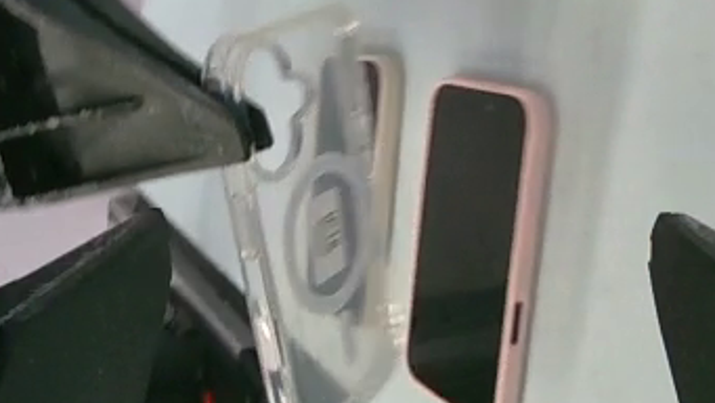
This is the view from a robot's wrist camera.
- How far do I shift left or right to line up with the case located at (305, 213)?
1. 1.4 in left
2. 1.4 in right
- 1.
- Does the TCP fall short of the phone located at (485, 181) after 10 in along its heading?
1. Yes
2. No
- 2.
